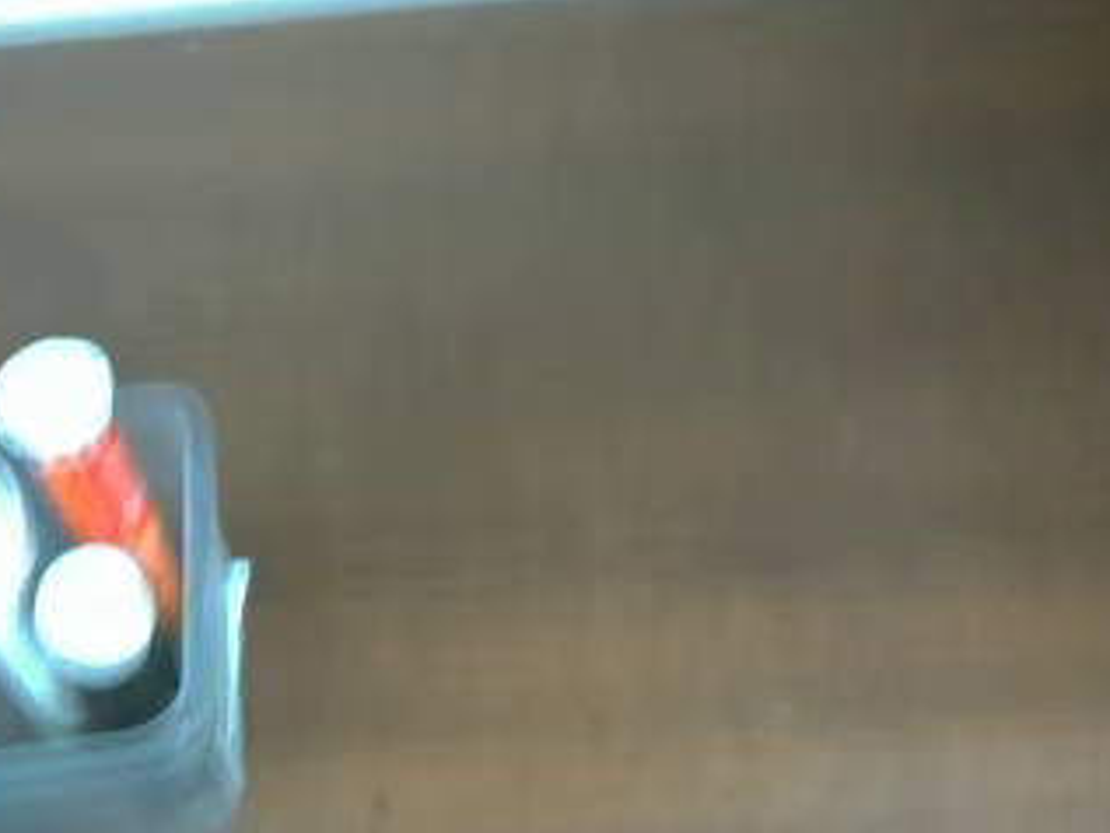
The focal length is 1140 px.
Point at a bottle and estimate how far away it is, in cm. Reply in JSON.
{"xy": [110, 645], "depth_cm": 32.2}
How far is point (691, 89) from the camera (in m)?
0.605
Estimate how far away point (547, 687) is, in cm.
42.3
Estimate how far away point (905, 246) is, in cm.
53.3
